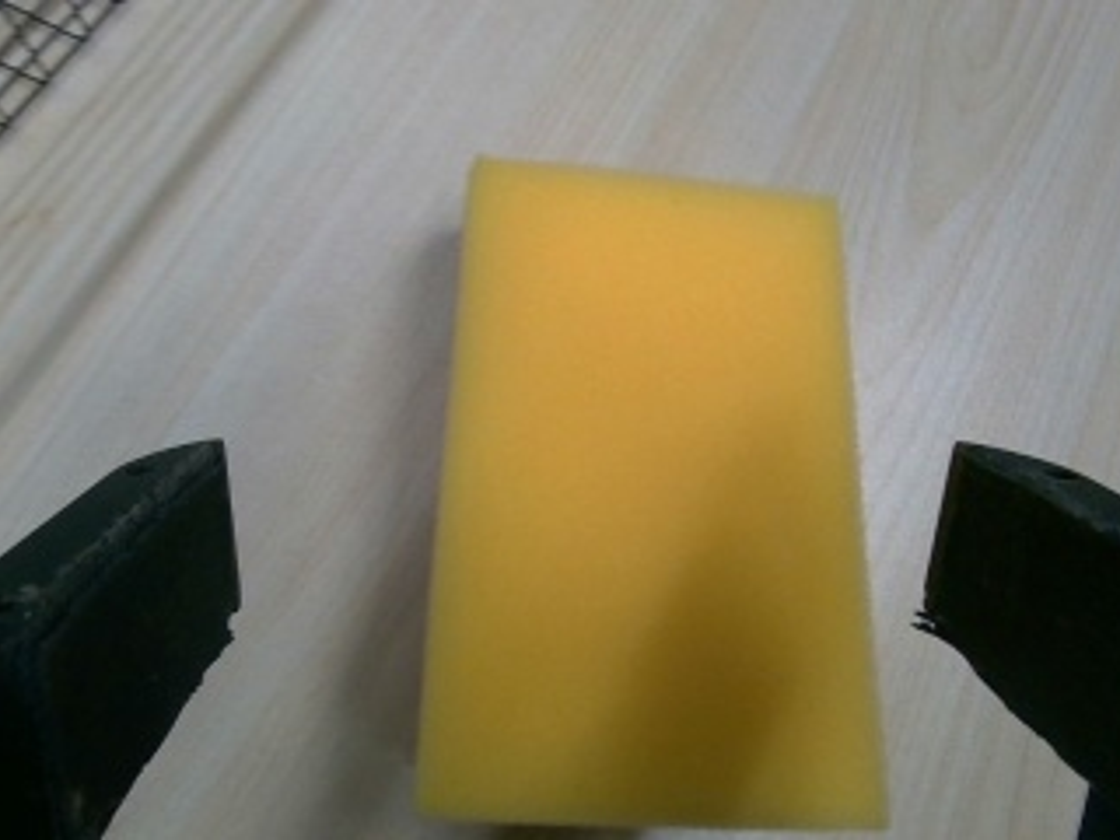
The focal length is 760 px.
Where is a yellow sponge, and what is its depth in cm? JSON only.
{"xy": [652, 687], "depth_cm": 11.3}
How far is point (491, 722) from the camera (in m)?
0.110
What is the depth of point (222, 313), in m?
0.154
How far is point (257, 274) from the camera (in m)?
0.157
